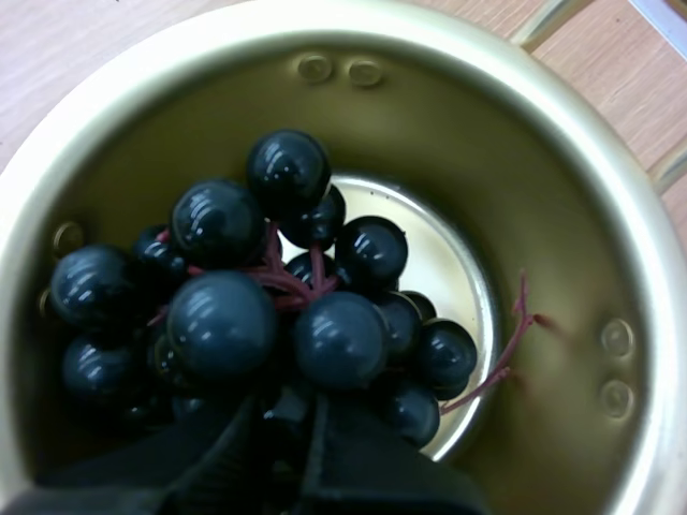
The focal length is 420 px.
I'd like to know the distance between the surface at [568, 75] and the surface at [601, 243]. Use centimeters. A rough figure will do. Approximately 12 centimetres.
What's the z-distance of the pot seen at [558, 214] from the camera? Use centimeters. A rough figure will do. Depth: 12 centimetres.
What's the distance to the surface at [601, 243] from the camera position? Use centimeters. A rough figure will do. I'd say 11 centimetres.
Find the depth of the surface at [568, 75]. Use centimeters. A rough figure will do. 19 centimetres or so.
Tell me the distance between the pot seen at [558, 214] and the surface at [150, 130]. Use centimeters. A rough figure will do. About 11 centimetres.
Find the distance between the surface at [70, 378] and the camera. Use centimeters. A rough figure will do. Depth: 9 centimetres.
Distance between the surface at [439, 42] and the surface at [70, 378] please
Use centimeters. A rough figure will do. Around 12 centimetres.
Where along the depth axis is the surface at [206, 47], counting from the camera? Use centimeters. A rough figure will do. Its depth is about 10 centimetres.
